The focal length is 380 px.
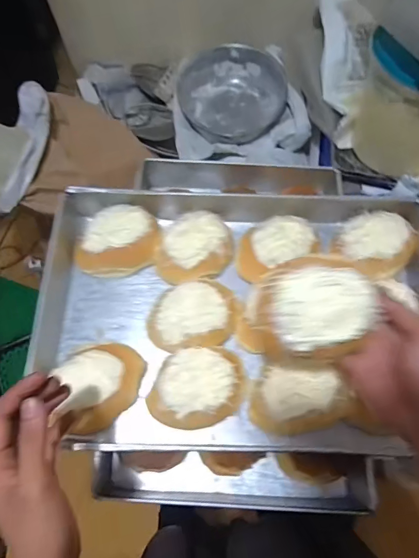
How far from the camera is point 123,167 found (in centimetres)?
103.3

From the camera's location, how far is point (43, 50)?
77.34 inches

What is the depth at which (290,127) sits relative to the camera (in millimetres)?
1131

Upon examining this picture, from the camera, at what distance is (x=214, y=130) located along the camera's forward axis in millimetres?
1156

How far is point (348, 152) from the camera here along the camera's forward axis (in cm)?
101.3

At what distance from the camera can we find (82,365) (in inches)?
17.93

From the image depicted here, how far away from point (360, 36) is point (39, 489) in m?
1.103

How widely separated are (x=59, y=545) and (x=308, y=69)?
1.061m

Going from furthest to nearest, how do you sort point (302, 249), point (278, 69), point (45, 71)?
point (45, 71)
point (278, 69)
point (302, 249)

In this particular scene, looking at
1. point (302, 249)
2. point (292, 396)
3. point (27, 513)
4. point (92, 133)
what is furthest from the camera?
point (92, 133)

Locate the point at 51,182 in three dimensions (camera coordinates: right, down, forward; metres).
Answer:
(-0.383, -0.234, 0.934)

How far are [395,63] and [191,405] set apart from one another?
2.449ft

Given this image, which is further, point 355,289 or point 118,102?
point 118,102

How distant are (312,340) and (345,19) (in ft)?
3.082

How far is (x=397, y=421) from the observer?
34.4 cm

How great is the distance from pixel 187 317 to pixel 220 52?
103.3 cm

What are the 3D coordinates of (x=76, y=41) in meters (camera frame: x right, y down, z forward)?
(-0.461, -0.824, 1.334)

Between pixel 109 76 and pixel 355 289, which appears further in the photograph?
pixel 109 76

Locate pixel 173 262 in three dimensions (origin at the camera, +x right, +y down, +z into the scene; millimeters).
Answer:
(-49, -22, 527)

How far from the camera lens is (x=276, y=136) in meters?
1.161

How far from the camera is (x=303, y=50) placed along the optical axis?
0.964m

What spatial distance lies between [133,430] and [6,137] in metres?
0.841

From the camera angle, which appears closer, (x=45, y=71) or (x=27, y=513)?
(x=27, y=513)
